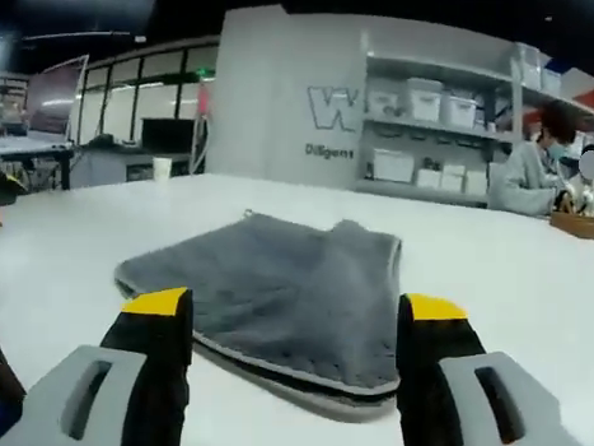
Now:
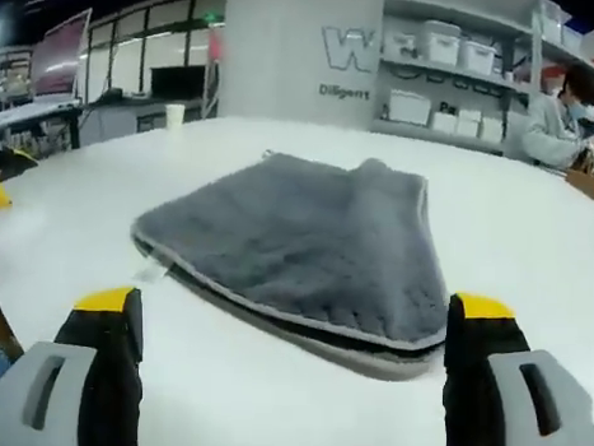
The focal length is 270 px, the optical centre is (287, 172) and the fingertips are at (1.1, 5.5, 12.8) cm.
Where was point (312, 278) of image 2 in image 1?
[277, 328]
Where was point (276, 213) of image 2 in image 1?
[250, 268]
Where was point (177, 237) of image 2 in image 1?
[156, 284]
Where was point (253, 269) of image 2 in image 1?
[223, 318]
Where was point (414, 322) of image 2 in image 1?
[372, 370]
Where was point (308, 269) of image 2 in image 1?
[274, 320]
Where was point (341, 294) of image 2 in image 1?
[302, 343]
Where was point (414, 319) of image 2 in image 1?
[371, 367]
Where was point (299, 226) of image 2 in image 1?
[271, 281]
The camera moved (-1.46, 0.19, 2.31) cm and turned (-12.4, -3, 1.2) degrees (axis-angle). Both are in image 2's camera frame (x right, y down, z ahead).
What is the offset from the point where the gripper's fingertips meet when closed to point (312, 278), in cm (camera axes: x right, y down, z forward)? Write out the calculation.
In image 1: (277, 328)
Lens distortion: too large to triangulate
Depth by eye ≈ 19.4 cm
Right of the camera ≈ 1.9 cm
Down from the camera ≈ 8.0 cm
Offset = (right, down, depth) − fingertips = (1.9, 8.0, 19.4) − (1.1, 5.5, 12.8) = (0.8, 2.5, 6.6) cm
Is that point where the fingertips would close? no
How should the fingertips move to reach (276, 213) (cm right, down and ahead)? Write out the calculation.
In image 1: (250, 268)
Lens distortion: small
Corrected for the turn = (250, 268) rotated by (12.4, 3, -1.2) degrees = (267, 206)
Parallax in x = 267 − 276 = -9 px, too small to triangulate
Depth by eye ≈ 31.5 cm
Right of the camera = (x − centre x) × depth / focal length = (276 − 287) × 31.5 / 270 = -1.3 cm
Down from the camera = (y − centre y) × depth / focal length = (213 − 172) × 31.5 / 270 = 4.8 cm
Offset = (right, down, depth) − fingertips = (-1.3, 4.8, 31.5) − (1.1, 5.5, 12.8) = (-2.4, -0.7, 18.7) cm
Is that point where the fingertips would close? no
